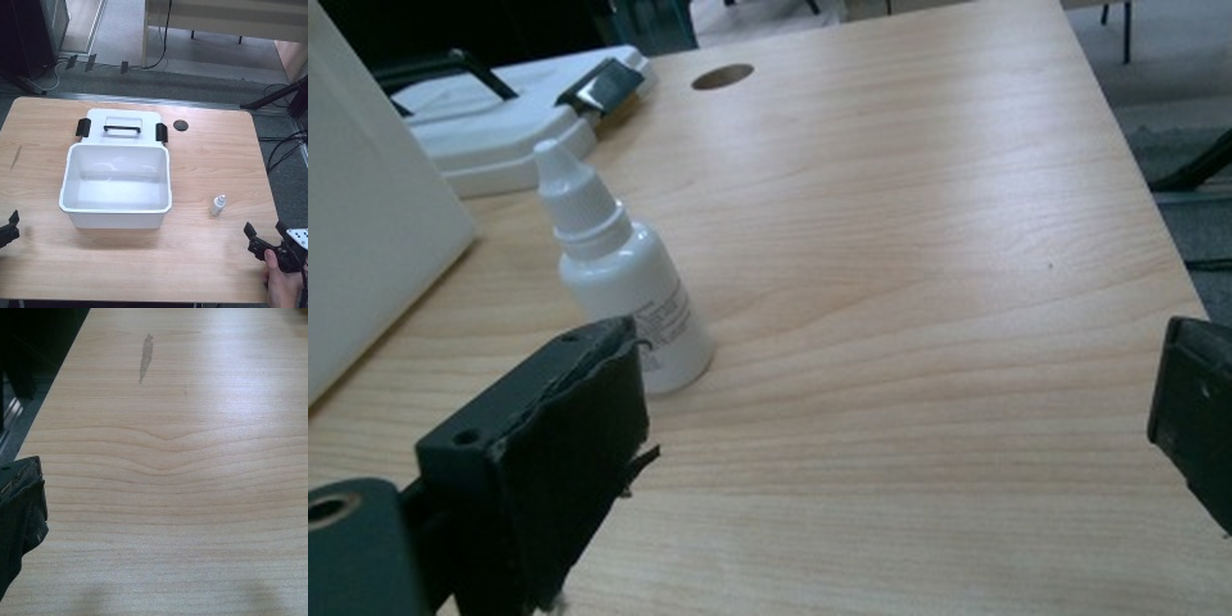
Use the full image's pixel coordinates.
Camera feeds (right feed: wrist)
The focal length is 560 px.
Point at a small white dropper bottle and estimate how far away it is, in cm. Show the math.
Pixel: (624, 275)
Opposite edges: (534, 153), (696, 375)
Size in the image = √((696 − 534)² + (375 − 153)²) = 275 px
Real size ≈ 8.1 cm
Depth = focal length × real size ÷ size in the image = 560 × 8.1 ÷ 275 = 16.5 cm
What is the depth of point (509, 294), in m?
0.25
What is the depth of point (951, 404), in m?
0.16
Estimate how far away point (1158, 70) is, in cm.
169.3
